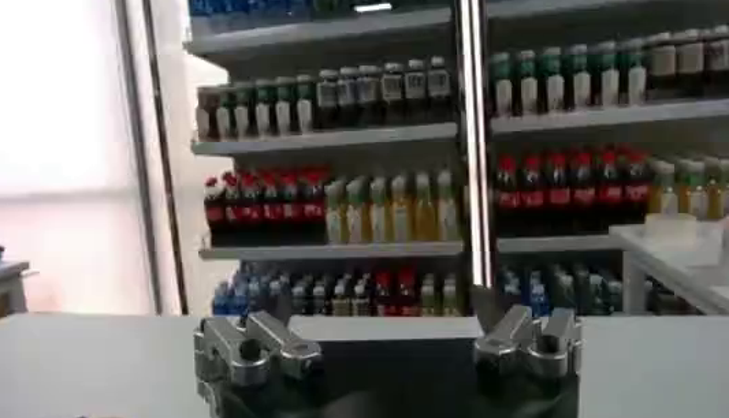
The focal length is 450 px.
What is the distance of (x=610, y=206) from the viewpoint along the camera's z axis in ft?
4.25

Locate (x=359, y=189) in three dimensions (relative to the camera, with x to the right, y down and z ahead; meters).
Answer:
(-0.017, -0.064, 1.456)

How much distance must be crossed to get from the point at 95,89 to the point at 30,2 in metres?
0.55

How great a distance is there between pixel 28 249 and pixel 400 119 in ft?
7.67

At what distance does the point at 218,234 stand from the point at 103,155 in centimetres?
119.0

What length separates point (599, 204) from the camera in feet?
4.26

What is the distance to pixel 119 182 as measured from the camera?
2.36 meters

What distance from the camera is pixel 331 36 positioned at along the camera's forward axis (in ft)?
4.61

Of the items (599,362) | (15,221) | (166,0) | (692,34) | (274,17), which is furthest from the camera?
(15,221)

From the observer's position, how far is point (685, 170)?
1.25 m

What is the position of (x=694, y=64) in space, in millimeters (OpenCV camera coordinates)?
(915, -400, 1223)

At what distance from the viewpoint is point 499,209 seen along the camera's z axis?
4.377 feet

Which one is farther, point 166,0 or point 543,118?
point 166,0

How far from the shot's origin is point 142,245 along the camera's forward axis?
236.7 centimetres

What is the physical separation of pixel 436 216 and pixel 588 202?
17.42 inches

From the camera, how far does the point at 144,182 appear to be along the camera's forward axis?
7.505 feet

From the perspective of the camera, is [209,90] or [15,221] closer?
[209,90]

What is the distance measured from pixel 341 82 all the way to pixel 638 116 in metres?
0.87

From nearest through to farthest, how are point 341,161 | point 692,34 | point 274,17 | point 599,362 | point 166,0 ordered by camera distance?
point 599,362 < point 692,34 < point 274,17 < point 341,161 < point 166,0

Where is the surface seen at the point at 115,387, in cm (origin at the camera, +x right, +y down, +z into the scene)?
(-29.3, 20.9, 53.5)

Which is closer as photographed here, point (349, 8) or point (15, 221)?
point (349, 8)

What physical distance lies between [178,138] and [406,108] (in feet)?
4.34

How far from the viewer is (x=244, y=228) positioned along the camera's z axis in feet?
5.12
